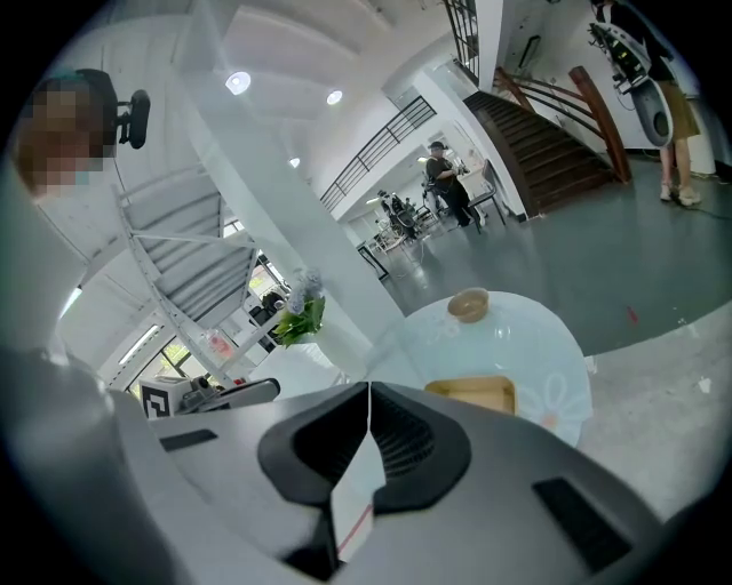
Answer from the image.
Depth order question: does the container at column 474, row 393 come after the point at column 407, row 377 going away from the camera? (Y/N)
N.
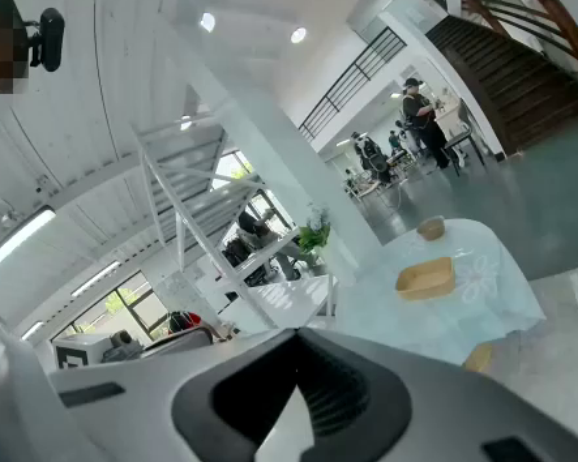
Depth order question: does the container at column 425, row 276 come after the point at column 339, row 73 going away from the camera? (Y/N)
N.
